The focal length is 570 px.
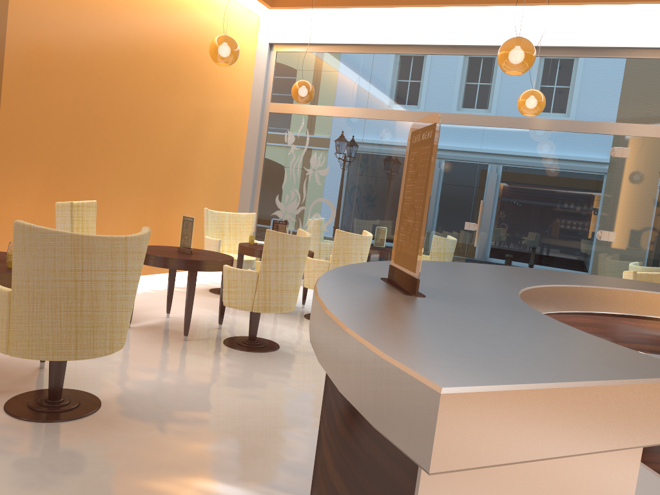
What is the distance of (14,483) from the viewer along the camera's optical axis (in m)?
2.31

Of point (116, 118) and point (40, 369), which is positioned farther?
point (116, 118)

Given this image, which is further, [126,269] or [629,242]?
[629,242]

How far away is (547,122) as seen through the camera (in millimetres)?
7067

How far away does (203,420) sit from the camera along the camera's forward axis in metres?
3.16

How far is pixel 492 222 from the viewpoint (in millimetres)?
7360

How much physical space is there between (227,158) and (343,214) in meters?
1.87

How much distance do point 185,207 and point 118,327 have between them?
4.75 m

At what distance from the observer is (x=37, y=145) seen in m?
5.39

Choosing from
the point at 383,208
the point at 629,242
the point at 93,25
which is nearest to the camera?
the point at 93,25

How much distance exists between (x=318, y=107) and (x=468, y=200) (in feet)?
8.39

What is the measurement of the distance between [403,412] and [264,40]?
28.0 ft

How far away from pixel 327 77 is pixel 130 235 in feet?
19.3

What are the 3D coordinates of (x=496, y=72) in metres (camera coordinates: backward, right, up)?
(-7.30, 2.13, 2.24)

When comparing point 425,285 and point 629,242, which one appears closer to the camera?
point 425,285

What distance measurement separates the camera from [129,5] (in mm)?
6164

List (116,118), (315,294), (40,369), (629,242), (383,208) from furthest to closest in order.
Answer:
(383,208), (629,242), (116,118), (40,369), (315,294)

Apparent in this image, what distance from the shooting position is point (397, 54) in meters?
7.80

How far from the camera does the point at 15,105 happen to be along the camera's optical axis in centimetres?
512

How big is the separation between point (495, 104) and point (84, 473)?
644 centimetres

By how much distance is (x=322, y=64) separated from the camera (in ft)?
27.0

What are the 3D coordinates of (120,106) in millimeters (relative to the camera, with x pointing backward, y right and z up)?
(-6263, -2299, 1543)

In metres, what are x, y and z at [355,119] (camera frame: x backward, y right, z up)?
(-8.06, 0.36, 1.80)
